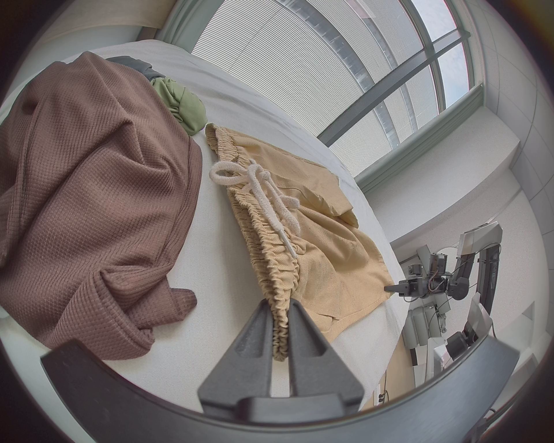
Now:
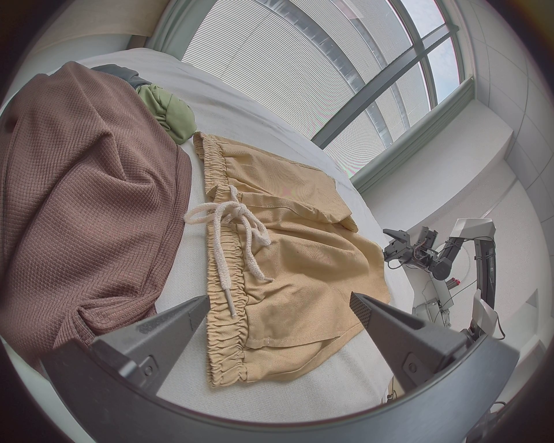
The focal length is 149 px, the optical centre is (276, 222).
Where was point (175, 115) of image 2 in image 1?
[188, 108]
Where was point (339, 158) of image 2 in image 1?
[344, 156]
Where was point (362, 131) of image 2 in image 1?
[369, 130]
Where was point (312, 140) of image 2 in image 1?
[318, 137]
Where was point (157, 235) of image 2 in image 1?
[171, 215]
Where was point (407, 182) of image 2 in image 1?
[411, 184]
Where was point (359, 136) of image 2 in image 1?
[366, 135]
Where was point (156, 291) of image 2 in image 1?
[169, 263]
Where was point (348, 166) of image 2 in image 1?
[353, 164]
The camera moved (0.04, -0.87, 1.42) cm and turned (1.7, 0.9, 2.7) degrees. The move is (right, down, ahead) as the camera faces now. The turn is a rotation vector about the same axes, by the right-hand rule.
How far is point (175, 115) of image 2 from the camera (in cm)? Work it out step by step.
Match in image 1: (188, 108)
Lens distortion: too large to triangulate
Depth ~ 16.3 cm
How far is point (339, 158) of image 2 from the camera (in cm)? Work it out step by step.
Match in image 1: (344, 156)
Lens distortion: too large to triangulate
Depth ~ 152.2 cm
